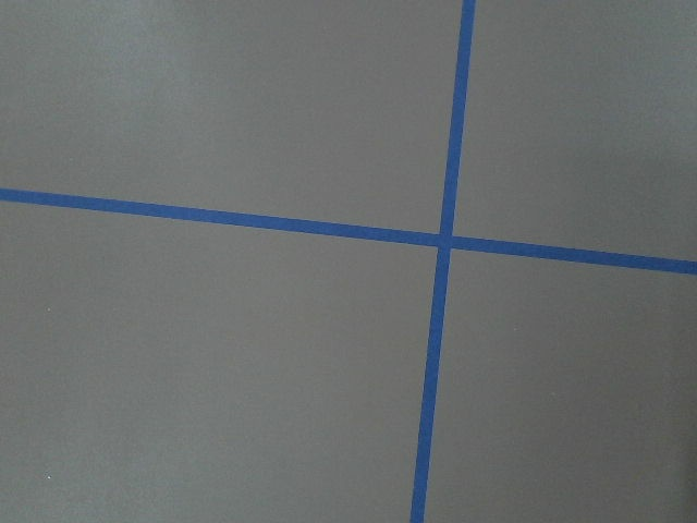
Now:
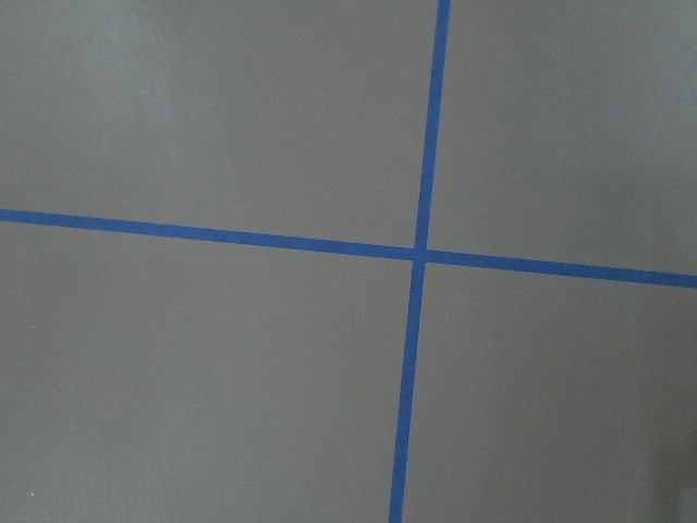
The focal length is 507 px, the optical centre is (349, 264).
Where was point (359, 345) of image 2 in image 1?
[382, 334]
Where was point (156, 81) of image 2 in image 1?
[174, 60]
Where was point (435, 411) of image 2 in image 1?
[459, 401]
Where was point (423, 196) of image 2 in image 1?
[448, 181]
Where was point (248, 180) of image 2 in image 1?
[269, 163]
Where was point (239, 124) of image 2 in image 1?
[259, 105]
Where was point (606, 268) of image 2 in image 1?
[638, 256]
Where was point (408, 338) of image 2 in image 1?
[432, 326]
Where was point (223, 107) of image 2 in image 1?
[243, 87]
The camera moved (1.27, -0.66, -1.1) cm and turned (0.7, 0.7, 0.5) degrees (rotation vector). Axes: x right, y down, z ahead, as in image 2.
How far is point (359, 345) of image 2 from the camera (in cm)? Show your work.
Match in image 1: (382, 334)
Lens distortion: small
With the camera's turn undone = (382, 334) rotated by (-0.7, -0.7, -0.5) degrees = (376, 340)
Shift in x = 376 − 359 = 17 px
Pixels from centre = 376 − 349 = 27 px
Depth = (focal length × move right − pixels from centre × move ahead) / shift = (507 × 1.27 − 27 × (-1.1)) / 17 = (643.89 − (-29.7)) / 17 = 673.59 / 17 = 39.6 cm
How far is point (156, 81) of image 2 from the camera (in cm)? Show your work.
Match in image 1: (174, 60)
Lens distortion: small
With the camera's turn undone = (174, 60) rotated by (-0.7, -0.7, -0.5) degrees = (166, 68)
Shift in y = 68 − 81 = -13 px
Pixels from centre = 68 − 264 = -196 px
Depth = (focal length × move down − pixels from centre × move ahead) / shift = (507 × (-0.66) − (-196) × (-1.1)) / (-13) = (-334.62 − 215.6) / (-13) = -550.22 / (-13) = 42.3 cm
